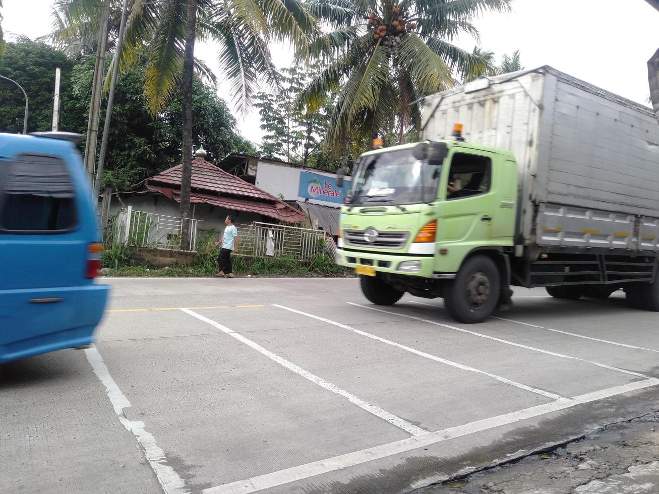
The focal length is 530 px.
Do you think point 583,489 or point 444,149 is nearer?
point 583,489

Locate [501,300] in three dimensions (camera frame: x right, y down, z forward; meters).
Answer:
(2.83, 0.87, 8.66)

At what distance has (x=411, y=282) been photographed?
8.09 metres

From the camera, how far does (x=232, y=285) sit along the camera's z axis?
12.1m

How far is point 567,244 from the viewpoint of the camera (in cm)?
893

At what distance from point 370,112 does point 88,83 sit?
1250 centimetres

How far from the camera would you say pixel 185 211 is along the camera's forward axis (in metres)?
15.0

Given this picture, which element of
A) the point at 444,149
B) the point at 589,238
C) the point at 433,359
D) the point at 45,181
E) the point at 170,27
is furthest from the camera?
the point at 170,27

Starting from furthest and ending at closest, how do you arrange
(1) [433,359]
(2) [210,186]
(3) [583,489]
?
(2) [210,186] > (1) [433,359] > (3) [583,489]

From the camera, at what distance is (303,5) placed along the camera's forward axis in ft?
49.5

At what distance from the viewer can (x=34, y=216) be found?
4.16 metres

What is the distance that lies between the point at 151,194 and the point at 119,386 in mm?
16020

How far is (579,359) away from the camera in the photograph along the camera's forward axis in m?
6.35

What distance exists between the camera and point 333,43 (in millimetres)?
17797

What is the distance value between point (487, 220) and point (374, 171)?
1.89 metres

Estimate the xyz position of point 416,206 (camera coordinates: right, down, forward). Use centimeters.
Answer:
(122, -57, 744)

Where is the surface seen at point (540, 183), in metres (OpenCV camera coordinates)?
(3.30, -0.99, 8.29)

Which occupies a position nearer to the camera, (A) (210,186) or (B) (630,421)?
(B) (630,421)

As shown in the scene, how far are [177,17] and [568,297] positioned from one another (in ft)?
41.6

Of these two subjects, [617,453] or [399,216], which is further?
[399,216]

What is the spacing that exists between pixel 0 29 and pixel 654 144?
1493cm

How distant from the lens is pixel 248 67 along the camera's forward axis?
15.1 m

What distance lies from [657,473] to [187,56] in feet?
45.5
